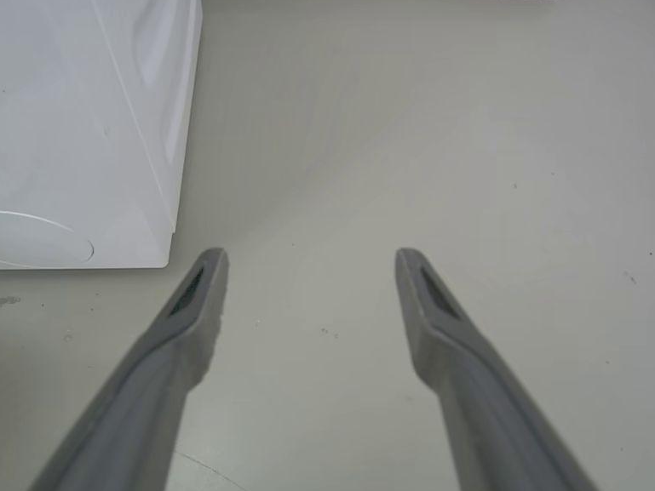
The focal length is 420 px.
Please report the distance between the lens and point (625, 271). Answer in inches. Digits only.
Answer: 20
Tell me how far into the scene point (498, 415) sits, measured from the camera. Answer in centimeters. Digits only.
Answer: 7
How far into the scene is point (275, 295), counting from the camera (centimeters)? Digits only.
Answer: 46
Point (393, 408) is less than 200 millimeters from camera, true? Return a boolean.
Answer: False
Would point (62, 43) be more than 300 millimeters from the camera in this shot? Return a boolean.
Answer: False
